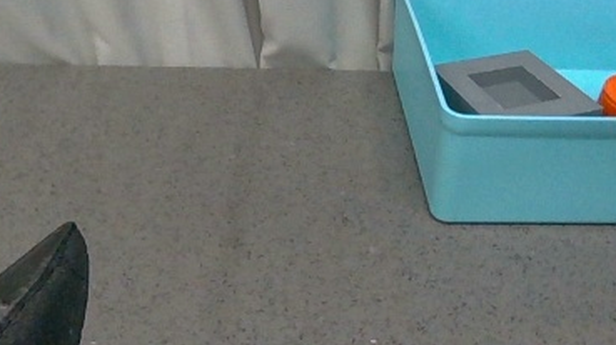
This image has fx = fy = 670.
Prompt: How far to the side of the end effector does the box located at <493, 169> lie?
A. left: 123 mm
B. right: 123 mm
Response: B. right: 123 mm

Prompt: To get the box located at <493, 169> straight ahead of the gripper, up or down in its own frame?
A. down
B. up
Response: A. down

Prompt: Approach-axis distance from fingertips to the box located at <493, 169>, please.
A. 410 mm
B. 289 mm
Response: B. 289 mm

